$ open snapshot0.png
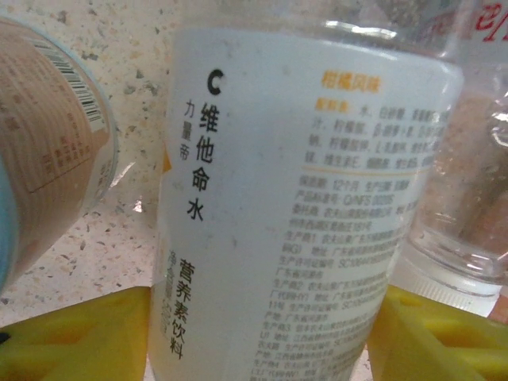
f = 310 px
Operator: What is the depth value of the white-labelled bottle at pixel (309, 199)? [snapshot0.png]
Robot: 56mm
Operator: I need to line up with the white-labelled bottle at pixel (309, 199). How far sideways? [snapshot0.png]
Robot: 9mm right
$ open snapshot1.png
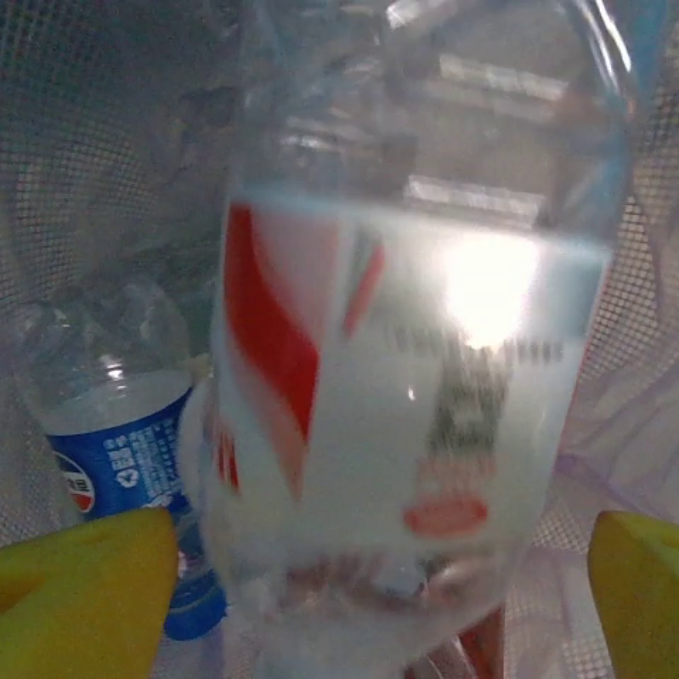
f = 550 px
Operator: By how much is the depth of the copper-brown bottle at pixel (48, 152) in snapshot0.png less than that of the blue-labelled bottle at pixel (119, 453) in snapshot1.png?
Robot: 131mm
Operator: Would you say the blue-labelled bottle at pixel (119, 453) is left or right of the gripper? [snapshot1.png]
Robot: left
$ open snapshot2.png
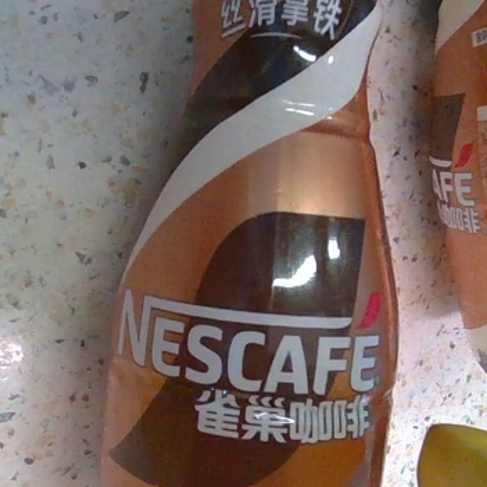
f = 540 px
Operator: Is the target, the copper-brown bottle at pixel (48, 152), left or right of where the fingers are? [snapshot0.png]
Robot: left
